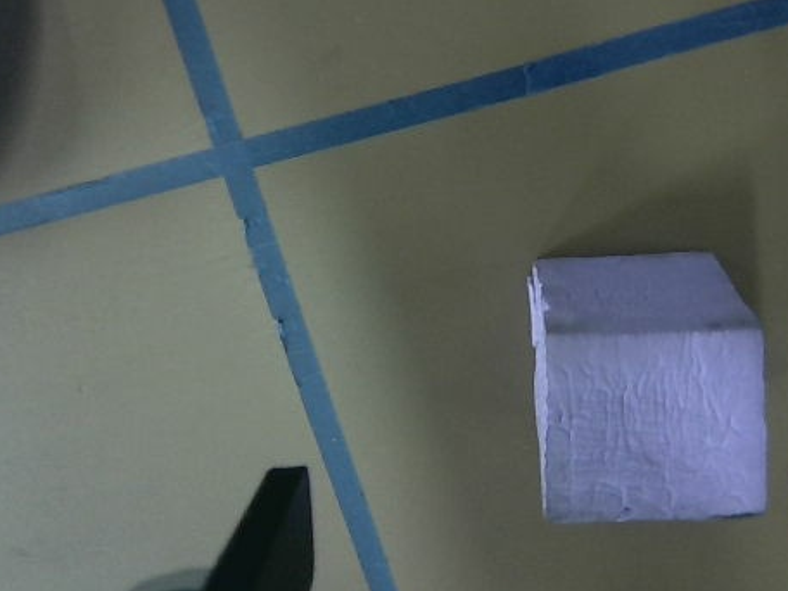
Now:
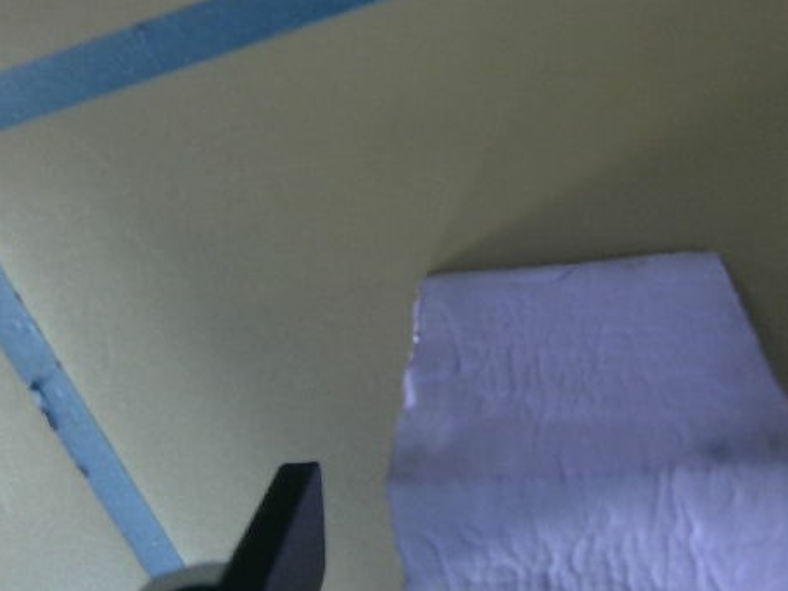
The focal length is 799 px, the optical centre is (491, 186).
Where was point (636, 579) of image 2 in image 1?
[670, 401]
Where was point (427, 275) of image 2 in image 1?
[538, 259]
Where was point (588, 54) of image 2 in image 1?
[642, 131]
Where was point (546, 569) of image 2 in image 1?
[623, 393]
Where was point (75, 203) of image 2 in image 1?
[332, 202]
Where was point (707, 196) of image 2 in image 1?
[706, 218]
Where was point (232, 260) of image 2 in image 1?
[420, 243]
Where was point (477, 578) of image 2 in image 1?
[586, 396]
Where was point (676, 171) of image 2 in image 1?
[689, 202]
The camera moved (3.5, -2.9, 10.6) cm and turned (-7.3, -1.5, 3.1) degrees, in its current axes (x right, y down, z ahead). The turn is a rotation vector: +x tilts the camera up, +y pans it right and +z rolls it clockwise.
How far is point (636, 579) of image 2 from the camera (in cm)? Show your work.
Match in image 1: (670, 401)
Lens distortion: small
Without the rotation = (670, 401) rotated by (7.3, 1.5, -3.1) degrees = (696, 286)
Parallax in y = 286 - 579 = -293 px
Pixels from centre = 286 - 186 = 100 px
Depth = (focal length * move down - pixels from centre * move ahead) / parallax = (799 * (-2.9) - 100 * 10.6) / (-293) = (-2317.1 - 1060) / (-293) = -3377.1 / (-293) = 11.5 cm
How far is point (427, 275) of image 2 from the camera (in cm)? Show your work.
Match in image 1: (538, 259)
Lens distortion: small
Without the rotation = (538, 259) rotated by (7.3, 1.5, -3.1) degrees = (560, 154)
Parallax in x = 560 - 427 = 133 px
Pixels from centre = 560 - 491 = 69 px
Depth = (focal length * move right - pixels from centre * move ahead) / parallax = (799 * 3.5 - 69 * 10.6) / 133 = (2796.5 - 731.4) / 133 = 2065.1 / 133 = 15.5 cm
